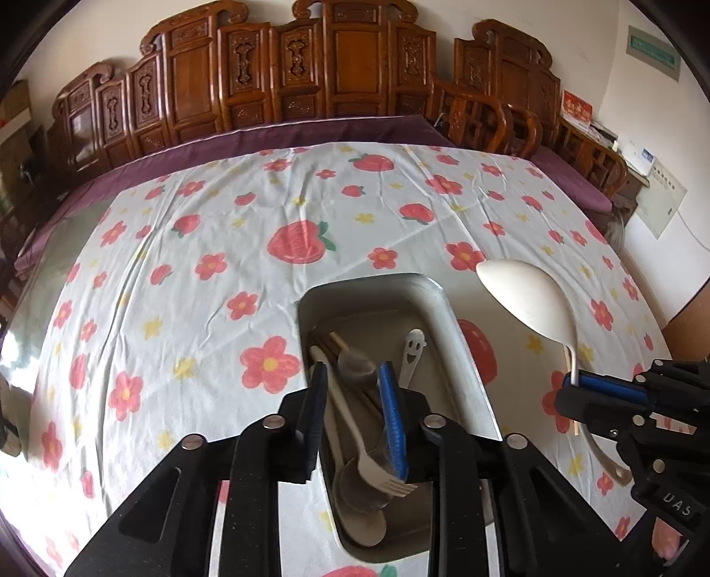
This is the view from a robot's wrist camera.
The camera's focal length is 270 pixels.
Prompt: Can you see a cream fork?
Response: yes

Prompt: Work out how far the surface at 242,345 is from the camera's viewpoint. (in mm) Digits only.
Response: 243

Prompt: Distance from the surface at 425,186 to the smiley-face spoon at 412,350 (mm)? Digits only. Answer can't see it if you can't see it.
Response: 304

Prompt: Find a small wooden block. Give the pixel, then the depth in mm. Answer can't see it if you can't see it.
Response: can't see it

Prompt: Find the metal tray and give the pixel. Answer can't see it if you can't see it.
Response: 377,284

